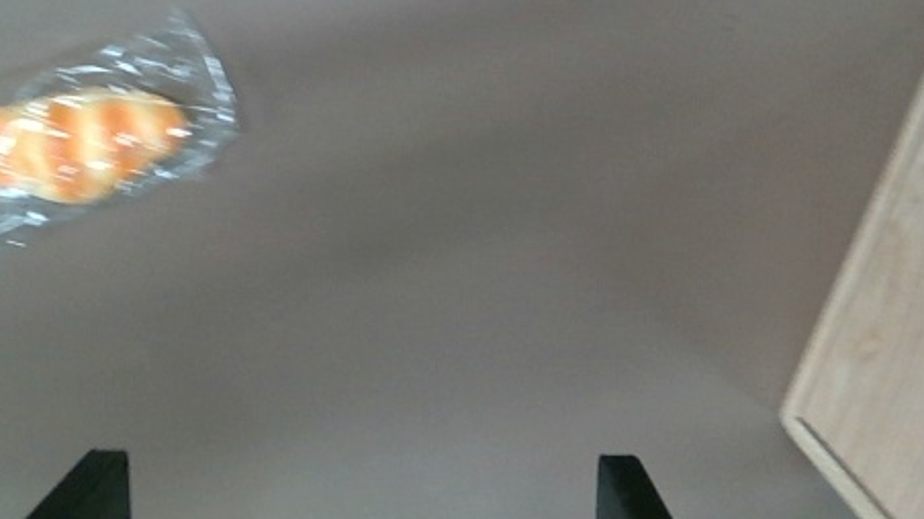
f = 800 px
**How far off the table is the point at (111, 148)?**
Its height is 3.5 centimetres.

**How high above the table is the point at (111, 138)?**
It's 3.5 centimetres up.

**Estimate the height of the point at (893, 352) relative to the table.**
It's 7.2 centimetres up.

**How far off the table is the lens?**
The camera is at 46.3 centimetres.

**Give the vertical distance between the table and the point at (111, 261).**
Its height is 0.0 centimetres.

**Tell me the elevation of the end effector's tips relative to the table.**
The tips are 32.8 centimetres up.

